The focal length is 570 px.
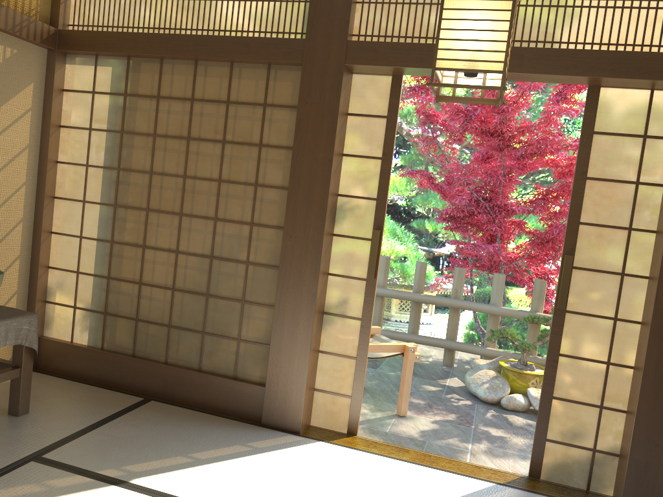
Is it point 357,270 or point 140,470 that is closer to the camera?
point 140,470

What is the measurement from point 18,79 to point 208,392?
2.37 m

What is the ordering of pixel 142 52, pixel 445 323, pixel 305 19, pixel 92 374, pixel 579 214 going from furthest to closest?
1. pixel 445 323
2. pixel 92 374
3. pixel 142 52
4. pixel 305 19
5. pixel 579 214

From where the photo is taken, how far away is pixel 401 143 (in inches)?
370

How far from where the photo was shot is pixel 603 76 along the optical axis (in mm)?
2948

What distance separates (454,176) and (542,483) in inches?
150

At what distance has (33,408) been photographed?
339cm

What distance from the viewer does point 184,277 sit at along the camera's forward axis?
3790 mm

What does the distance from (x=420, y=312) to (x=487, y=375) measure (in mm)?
1174

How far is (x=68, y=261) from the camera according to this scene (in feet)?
13.3

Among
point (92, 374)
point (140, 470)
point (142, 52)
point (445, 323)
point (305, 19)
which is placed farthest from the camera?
point (445, 323)

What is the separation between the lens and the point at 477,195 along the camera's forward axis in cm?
622

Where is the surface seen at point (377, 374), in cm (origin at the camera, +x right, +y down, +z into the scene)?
(42, 117, 534)

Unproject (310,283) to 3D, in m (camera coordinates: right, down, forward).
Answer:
(-0.13, 0.21, 3.44)

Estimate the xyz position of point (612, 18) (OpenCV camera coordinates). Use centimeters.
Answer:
(147, -120, 300)

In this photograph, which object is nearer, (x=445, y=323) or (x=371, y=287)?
(x=371, y=287)

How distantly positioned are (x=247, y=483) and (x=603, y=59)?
9.17 feet

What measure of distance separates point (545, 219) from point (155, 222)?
4532mm

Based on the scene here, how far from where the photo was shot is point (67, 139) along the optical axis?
401 centimetres

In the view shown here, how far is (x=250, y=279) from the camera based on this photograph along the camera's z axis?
365 cm

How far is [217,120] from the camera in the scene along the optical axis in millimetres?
3675

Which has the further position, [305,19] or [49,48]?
[49,48]

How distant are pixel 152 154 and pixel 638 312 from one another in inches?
122
